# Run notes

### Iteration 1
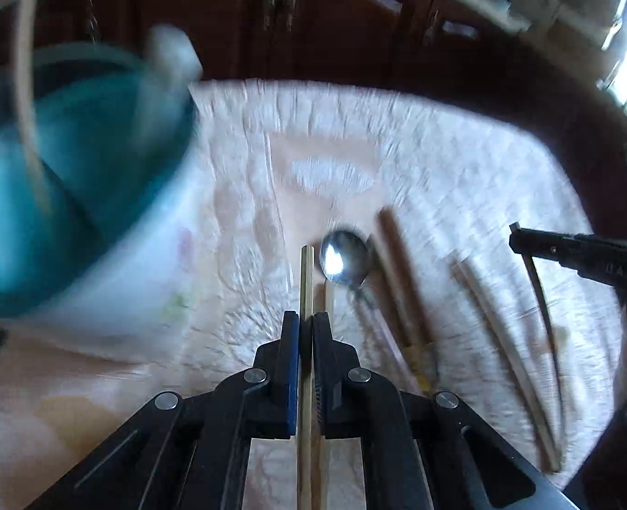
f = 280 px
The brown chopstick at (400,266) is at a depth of 208 millimetres.

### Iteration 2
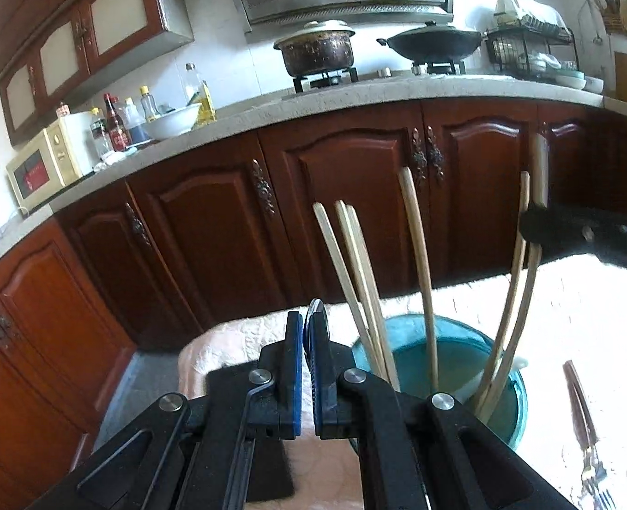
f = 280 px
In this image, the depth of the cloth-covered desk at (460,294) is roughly 294 millimetres.
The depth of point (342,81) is 804 millimetres.

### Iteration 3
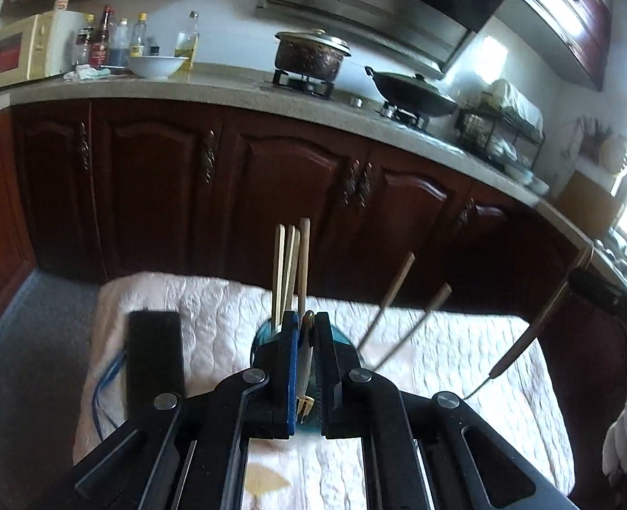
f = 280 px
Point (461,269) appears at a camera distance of 1068 millimetres.
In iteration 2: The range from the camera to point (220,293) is 868 millimetres.

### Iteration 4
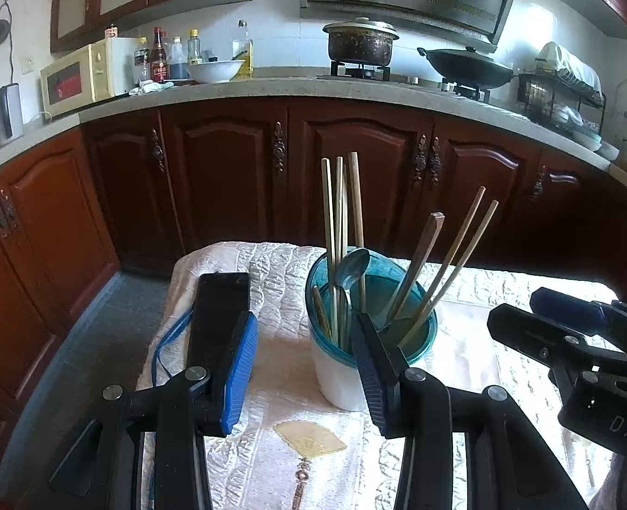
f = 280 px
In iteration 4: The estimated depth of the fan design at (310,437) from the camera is 247 millimetres.
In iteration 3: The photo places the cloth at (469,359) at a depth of 453 millimetres.
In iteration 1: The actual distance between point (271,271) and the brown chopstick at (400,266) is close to 96 millimetres.
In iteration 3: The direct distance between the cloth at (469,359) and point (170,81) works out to 908 millimetres.
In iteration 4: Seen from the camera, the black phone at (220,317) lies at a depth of 347 millimetres.
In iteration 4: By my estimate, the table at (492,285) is 376 millimetres from the camera.
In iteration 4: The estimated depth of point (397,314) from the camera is 259 millimetres.
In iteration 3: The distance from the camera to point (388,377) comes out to 399 millimetres.
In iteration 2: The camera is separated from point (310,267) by 822 millimetres.
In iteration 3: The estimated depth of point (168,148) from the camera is 652 millimetres.
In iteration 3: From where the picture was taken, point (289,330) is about 109 millimetres away.
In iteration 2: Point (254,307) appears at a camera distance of 901 millimetres.
